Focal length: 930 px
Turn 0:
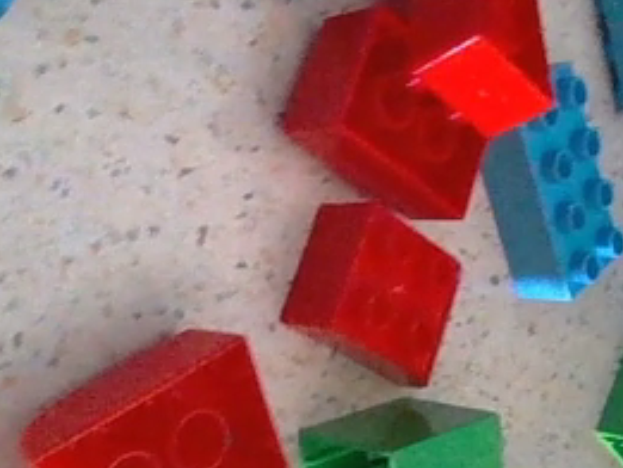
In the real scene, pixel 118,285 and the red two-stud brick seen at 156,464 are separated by 1.5 inches, point to point.
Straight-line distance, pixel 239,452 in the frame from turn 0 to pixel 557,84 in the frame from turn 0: 5.6 inches.
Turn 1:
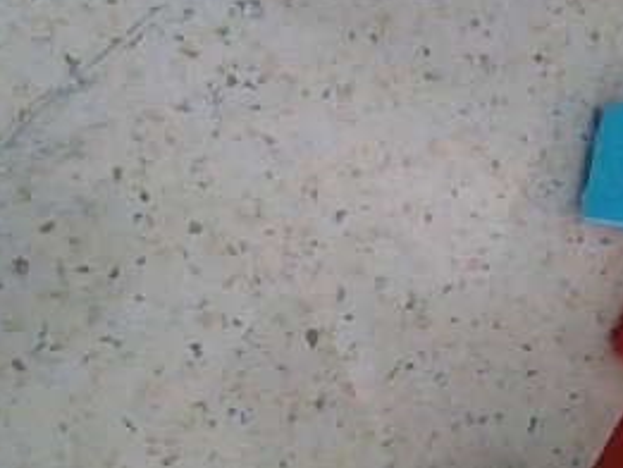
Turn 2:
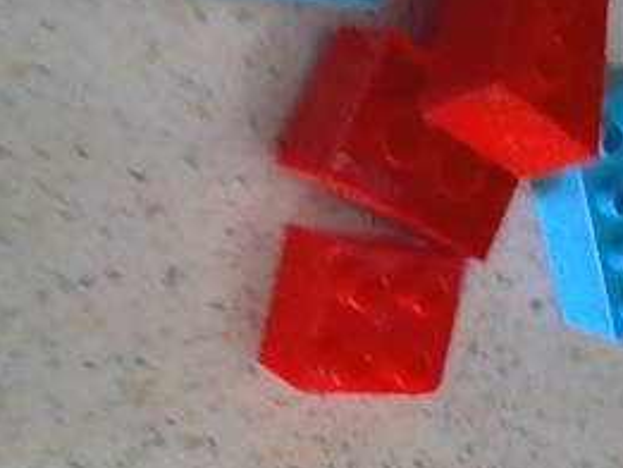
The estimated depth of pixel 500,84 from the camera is 6.4 inches.
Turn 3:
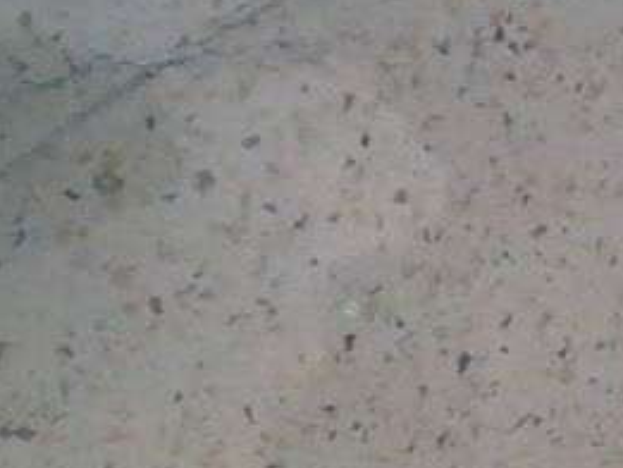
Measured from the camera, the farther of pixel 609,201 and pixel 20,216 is pixel 609,201.
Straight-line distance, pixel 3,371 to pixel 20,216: 0.9 inches.
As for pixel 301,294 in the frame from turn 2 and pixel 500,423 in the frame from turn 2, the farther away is pixel 500,423 in the frame from turn 2.
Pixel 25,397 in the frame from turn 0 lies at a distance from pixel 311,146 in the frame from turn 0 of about 3.3 inches.
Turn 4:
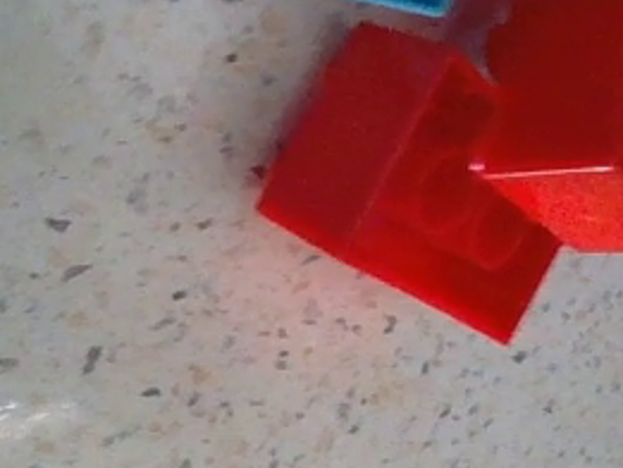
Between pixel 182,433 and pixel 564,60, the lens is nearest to pixel 564,60.
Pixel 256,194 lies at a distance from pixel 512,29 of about 1.7 inches.
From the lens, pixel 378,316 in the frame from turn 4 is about 6.6 inches away.
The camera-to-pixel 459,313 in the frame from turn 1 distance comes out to 9.2 inches.
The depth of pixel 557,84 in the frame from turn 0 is 10.3 inches.
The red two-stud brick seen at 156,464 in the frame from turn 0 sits 6.9 inches from the camera.
